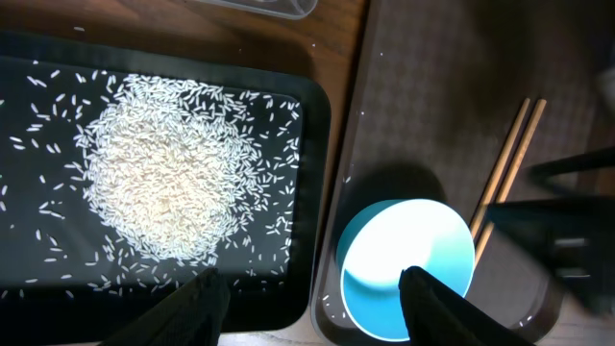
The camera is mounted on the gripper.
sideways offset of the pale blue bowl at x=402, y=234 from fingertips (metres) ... right by 0.085
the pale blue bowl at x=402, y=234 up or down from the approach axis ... down
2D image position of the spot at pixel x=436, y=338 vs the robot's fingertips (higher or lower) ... lower
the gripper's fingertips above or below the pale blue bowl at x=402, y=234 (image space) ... below
